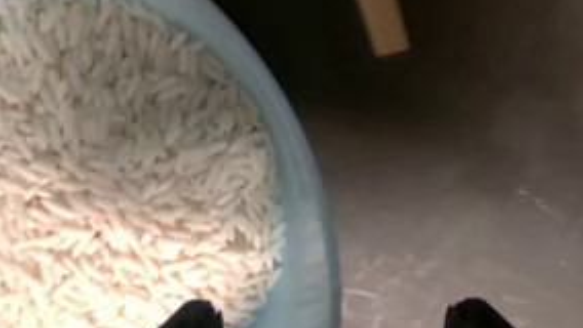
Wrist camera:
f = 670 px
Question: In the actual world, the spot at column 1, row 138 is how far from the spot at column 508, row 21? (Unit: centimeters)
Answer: 10.4

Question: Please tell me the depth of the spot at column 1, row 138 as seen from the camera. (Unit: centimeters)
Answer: 13.5

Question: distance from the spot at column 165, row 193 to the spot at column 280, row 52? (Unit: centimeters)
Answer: 3.7

